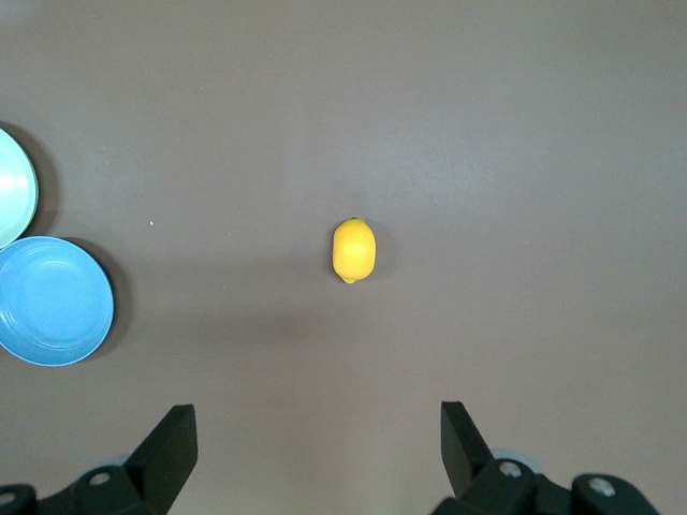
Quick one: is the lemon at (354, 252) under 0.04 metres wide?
Nope.
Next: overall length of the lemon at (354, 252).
8.7 centimetres.
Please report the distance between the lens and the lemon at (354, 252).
55.8 centimetres.
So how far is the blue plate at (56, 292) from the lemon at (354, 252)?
46.3 centimetres.
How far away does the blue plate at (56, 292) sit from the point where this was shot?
62.8 centimetres.
